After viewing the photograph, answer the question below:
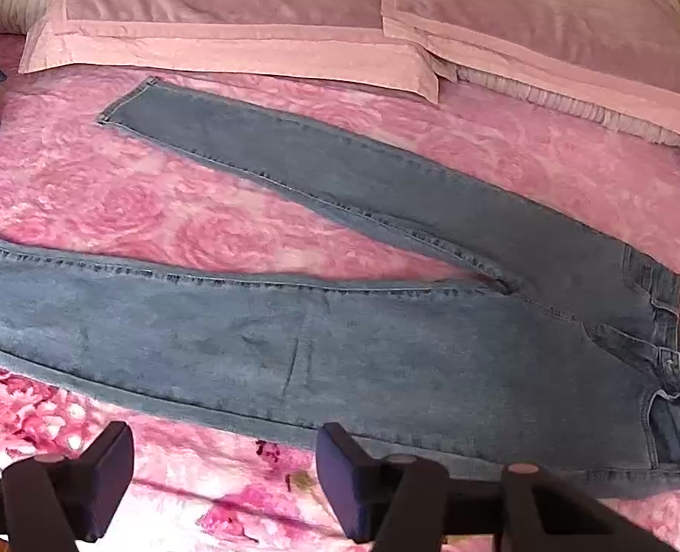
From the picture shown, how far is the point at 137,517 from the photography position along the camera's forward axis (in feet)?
1.56

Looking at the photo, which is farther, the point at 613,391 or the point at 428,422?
the point at 613,391

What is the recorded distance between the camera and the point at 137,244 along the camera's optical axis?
26.40 inches

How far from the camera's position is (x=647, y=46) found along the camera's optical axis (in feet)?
3.19

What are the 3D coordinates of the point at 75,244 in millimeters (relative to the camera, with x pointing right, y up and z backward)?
(-327, 43, -650)

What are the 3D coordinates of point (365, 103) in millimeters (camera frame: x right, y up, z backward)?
(52, 303, -971)

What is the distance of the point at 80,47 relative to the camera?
88.8cm

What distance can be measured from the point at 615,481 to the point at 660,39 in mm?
915

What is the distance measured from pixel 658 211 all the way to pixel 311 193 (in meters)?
0.66

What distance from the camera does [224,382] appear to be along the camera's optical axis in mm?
557

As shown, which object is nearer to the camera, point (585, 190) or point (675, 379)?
point (675, 379)

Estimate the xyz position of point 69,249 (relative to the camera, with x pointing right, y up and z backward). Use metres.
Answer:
(-0.332, 0.036, -0.643)

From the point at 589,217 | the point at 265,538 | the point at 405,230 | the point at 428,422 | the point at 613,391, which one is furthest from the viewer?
the point at 589,217

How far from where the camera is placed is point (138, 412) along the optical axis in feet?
1.69

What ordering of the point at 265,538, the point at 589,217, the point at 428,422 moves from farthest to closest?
the point at 589,217
the point at 428,422
the point at 265,538

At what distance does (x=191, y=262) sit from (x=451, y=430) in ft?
1.18

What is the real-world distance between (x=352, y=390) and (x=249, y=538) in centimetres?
18.3

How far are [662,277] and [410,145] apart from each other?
1.545 feet

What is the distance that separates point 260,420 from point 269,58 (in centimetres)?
66.7

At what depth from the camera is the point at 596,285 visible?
0.77m

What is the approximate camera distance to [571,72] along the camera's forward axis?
987 millimetres

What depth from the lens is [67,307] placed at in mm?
580

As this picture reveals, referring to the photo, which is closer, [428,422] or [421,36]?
[428,422]
